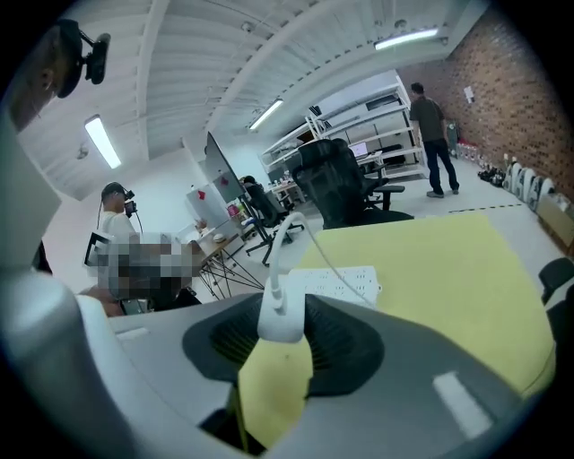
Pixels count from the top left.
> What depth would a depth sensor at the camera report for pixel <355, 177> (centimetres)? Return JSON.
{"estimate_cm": 139}
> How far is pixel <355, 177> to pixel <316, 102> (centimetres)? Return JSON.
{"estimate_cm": 303}
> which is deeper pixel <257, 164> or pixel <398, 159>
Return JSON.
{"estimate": "pixel <257, 164>"}
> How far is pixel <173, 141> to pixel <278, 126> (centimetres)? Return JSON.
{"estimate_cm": 305}
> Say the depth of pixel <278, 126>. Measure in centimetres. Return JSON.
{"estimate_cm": 375}
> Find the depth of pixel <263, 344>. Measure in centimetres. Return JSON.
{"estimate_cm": 23}
